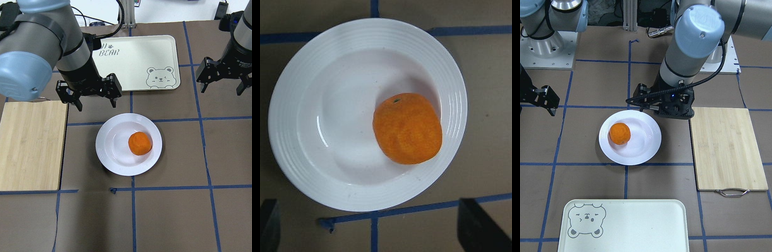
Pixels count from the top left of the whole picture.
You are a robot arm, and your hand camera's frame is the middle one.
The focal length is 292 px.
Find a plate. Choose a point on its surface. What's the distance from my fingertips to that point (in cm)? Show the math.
Where the fingertips would meet: at (365, 206), depth ≈ 16.0 cm
Plate: at (328, 131), depth ≈ 35.8 cm
Ahead = object depth − fingertip depth = 35.8 − 16.0 = 19.8 cm
Right of the fingertips ≈ -3.1 cm
Down from the fingertips ≈ -1.9 cm
Distance = √(ahead² + right² + down²) = √(19.8² + (-3.1)² + (-1.9)²) = 20.1 cm
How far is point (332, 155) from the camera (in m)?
0.361
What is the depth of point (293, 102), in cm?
31.8
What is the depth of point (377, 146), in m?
0.379
